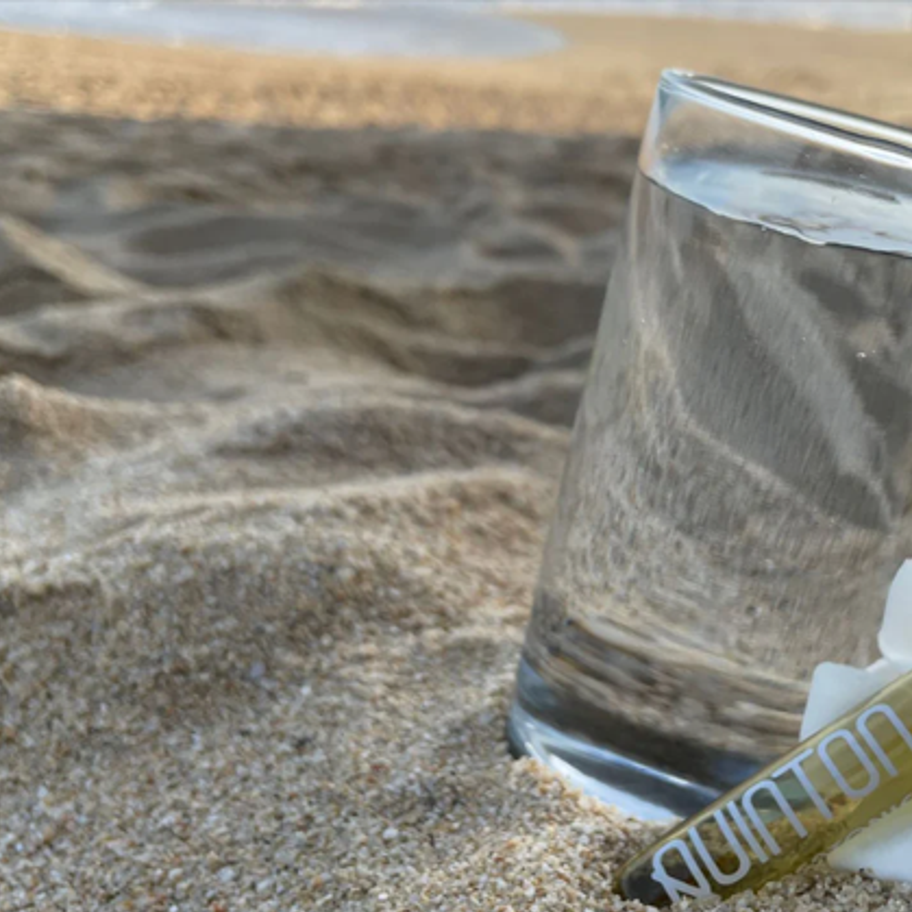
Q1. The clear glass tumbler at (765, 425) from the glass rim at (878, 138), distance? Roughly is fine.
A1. approximately 56 mm

